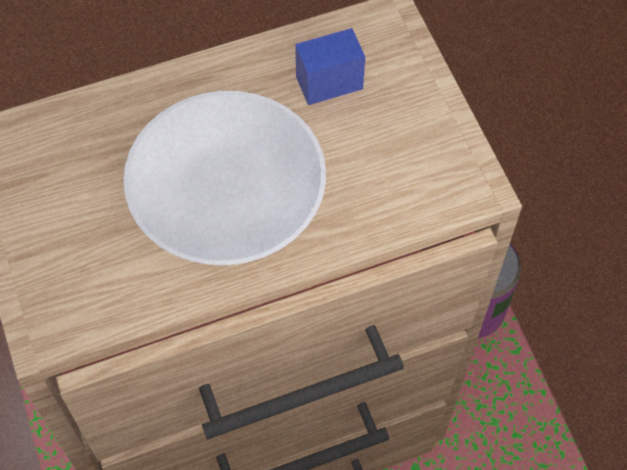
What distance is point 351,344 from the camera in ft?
2.635

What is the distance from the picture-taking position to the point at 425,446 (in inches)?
44.19

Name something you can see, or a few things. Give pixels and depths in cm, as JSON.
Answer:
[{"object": "block", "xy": [329, 66], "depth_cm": 74.2}]

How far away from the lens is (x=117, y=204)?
0.737 m

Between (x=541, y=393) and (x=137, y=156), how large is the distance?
24.33 inches

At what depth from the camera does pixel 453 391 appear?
3.395ft

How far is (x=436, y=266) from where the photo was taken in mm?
739

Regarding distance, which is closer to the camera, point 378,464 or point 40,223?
point 40,223

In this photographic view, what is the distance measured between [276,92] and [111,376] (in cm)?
22.2

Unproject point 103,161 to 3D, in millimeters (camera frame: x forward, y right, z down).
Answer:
(752, -138, -48)

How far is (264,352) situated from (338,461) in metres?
0.327

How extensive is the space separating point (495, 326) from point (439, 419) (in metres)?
0.180

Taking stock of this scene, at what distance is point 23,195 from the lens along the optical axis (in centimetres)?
74.0

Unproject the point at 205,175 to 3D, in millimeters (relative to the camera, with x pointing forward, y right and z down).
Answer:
(742, -70, -38)

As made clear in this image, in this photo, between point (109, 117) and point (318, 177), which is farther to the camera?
point (109, 117)

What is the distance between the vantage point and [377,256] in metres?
0.721

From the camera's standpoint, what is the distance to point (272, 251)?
2.272 ft

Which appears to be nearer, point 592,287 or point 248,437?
point 248,437
